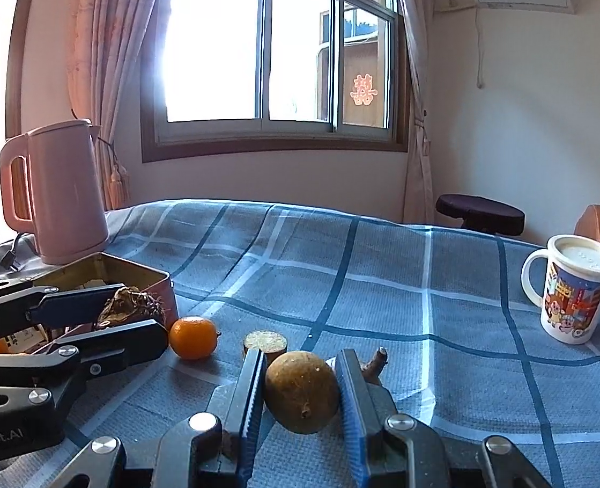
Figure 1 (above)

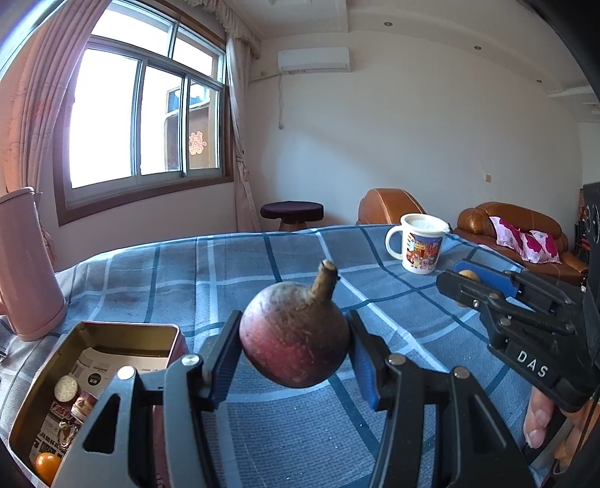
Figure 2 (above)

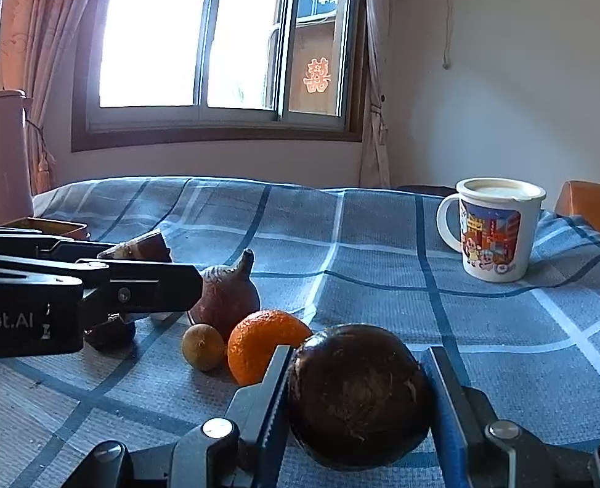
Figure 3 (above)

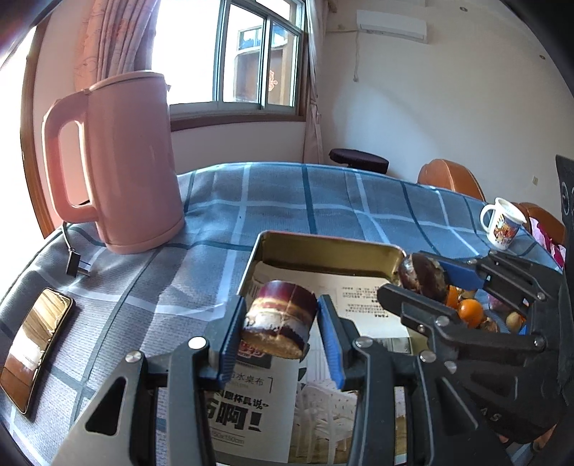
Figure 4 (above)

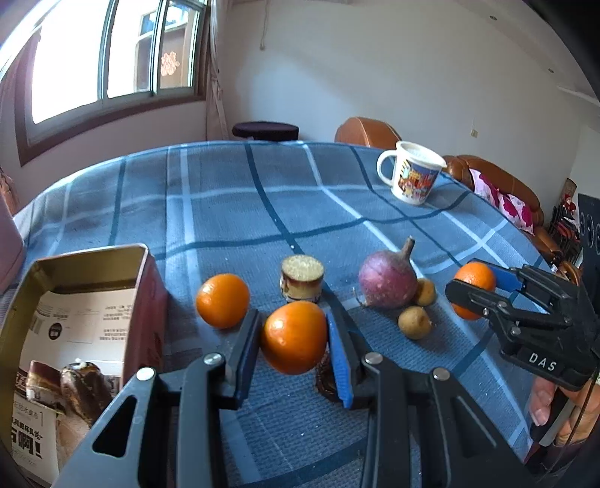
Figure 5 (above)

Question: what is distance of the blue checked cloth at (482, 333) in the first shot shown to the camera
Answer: 0.286 m

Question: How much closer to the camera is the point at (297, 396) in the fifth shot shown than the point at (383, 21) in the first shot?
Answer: 1.800 m

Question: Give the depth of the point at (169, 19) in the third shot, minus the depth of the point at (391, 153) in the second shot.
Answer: -0.719 m

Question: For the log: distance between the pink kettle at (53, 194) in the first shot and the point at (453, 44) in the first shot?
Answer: 2.696 m

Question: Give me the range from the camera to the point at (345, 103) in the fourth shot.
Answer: 2.017 m

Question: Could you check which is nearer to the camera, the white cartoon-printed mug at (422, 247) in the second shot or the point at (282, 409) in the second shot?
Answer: The point at (282, 409) in the second shot

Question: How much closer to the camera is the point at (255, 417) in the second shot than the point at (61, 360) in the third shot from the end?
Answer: 0.055 m

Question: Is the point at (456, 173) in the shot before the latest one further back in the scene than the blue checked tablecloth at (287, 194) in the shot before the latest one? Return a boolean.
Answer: True

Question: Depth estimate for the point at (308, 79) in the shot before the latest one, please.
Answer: 1.779 m

